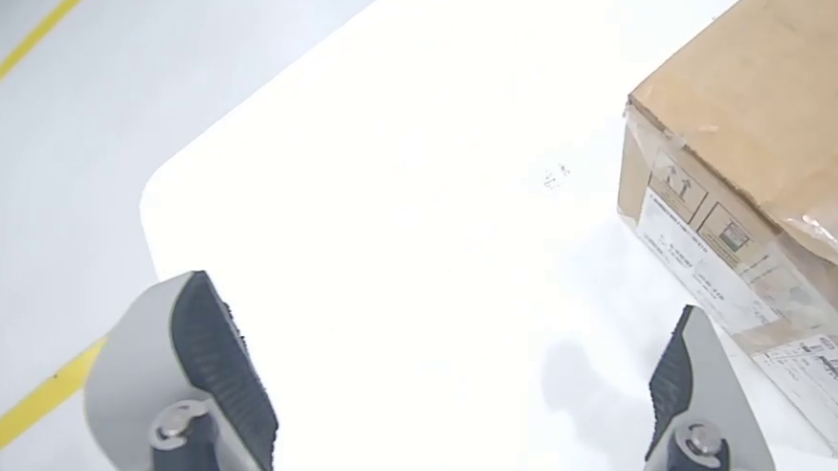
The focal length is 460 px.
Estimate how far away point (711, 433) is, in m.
0.09
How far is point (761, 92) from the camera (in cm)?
19.6
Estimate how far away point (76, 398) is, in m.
1.31
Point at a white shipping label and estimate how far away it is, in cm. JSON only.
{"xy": [711, 272], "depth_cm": 27.6}
